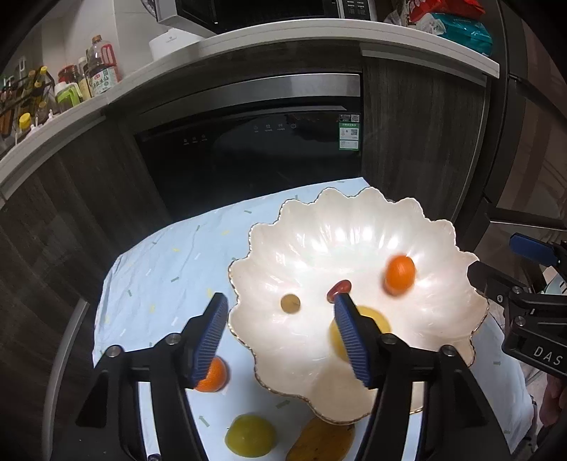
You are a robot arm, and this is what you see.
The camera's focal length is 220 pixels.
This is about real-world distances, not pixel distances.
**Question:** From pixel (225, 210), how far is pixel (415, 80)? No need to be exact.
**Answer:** Roughly 477 millimetres

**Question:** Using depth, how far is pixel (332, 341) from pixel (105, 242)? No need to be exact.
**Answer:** Roughly 586 millimetres

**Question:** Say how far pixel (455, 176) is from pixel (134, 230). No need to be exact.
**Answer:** Roughly 923 millimetres

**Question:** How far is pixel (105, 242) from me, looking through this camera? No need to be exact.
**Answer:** Roughly 446 millimetres

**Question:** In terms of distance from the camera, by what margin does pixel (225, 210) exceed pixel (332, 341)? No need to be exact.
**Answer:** Roughly 192 millimetres

